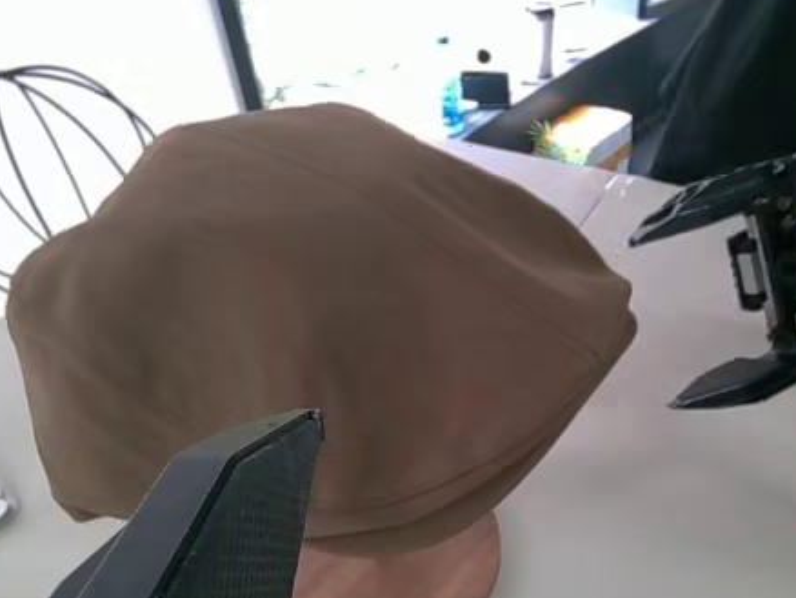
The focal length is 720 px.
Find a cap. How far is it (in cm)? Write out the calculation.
Location: (313, 304)
Opposite edges: (14, 286), (612, 362)
Apparent size = √((612 - 14)² + (362 - 286)²) = 603 px
Actual size ≈ 21.8 cm
Depth = focal length × actual size / apparent size = 720 × 21.8 / 603 = 26.0 cm
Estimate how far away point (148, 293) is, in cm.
23.9
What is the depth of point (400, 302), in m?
0.249
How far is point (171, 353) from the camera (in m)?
0.244
